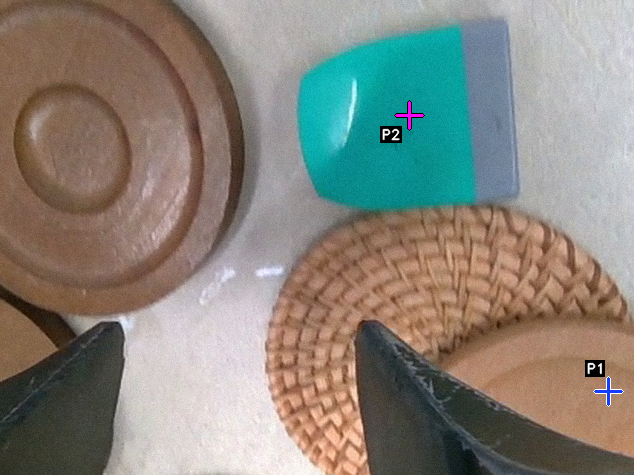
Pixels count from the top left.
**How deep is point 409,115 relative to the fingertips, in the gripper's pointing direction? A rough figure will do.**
Approx. 4 cm

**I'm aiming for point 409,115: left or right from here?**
Right

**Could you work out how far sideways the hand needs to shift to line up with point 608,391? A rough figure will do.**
Right: 10 cm

